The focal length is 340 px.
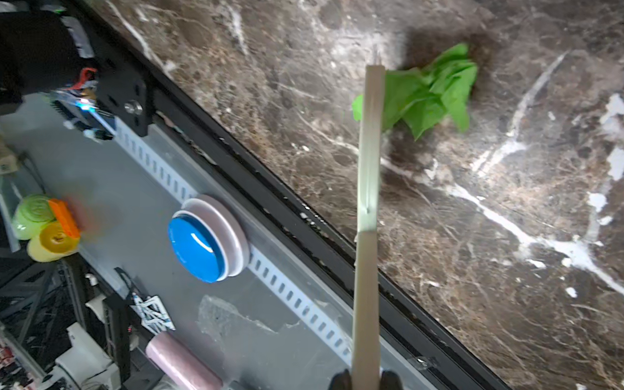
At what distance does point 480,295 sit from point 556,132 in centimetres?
11.4

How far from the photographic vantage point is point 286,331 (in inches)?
15.13

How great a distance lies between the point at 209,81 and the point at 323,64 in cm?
11.5

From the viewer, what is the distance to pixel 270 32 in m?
0.23

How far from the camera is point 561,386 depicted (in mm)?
206

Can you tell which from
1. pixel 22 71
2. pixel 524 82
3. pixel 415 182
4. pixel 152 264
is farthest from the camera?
pixel 152 264

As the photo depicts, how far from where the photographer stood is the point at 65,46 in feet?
1.12

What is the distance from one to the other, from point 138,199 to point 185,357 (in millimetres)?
269

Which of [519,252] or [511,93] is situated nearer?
[511,93]

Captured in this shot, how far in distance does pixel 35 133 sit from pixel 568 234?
676 millimetres

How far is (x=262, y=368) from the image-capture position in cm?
46.1

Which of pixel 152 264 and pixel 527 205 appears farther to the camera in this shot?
pixel 152 264

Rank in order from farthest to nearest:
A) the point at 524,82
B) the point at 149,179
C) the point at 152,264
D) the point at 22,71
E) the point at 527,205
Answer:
the point at 152,264
the point at 149,179
the point at 22,71
the point at 527,205
the point at 524,82

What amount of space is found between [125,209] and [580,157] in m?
0.51

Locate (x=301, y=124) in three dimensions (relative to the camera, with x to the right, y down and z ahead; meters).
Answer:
(-0.006, -0.048, 0.252)

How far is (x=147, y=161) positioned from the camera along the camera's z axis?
0.40 metres

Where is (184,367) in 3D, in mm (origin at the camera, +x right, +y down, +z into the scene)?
(-195, 255, 569)

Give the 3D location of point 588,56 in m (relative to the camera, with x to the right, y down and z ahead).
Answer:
(0.122, -0.058, 0.134)

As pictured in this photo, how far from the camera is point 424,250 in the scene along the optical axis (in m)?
0.23

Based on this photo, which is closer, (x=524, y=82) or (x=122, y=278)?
(x=524, y=82)

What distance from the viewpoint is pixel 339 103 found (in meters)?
0.22

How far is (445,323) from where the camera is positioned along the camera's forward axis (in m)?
0.24

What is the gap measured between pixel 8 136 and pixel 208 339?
0.47m
